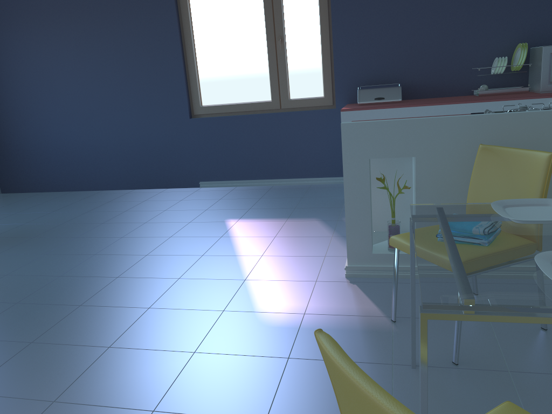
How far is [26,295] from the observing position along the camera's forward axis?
2.63 m

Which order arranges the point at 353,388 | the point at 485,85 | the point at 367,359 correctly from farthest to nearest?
the point at 485,85 → the point at 367,359 → the point at 353,388

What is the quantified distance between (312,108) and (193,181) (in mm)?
1454

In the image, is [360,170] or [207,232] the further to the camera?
[207,232]

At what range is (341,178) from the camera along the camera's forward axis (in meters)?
4.61

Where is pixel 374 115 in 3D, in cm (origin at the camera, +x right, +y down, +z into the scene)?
(78, -73, 381)

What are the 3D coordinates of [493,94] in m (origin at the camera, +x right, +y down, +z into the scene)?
(1.78, -0.92, 3.90)

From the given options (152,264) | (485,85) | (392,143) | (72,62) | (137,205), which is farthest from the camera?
(72,62)

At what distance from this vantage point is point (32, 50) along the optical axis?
501cm

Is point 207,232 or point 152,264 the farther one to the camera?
point 207,232

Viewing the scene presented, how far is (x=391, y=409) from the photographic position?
1.63 feet

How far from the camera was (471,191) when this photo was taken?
2.01 meters

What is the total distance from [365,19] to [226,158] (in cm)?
184

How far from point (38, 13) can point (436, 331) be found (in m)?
4.92

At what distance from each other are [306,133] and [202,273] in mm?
2259

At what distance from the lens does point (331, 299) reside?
89.5 inches

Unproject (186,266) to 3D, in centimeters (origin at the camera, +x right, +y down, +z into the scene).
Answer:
(-53, 35, 286)

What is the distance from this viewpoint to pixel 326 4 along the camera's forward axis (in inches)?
168

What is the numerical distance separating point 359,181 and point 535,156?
81 cm

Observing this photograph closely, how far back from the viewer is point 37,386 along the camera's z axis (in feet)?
5.86

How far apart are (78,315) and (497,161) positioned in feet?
6.66

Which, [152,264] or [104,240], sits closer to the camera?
[152,264]

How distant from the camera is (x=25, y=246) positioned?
3516 mm
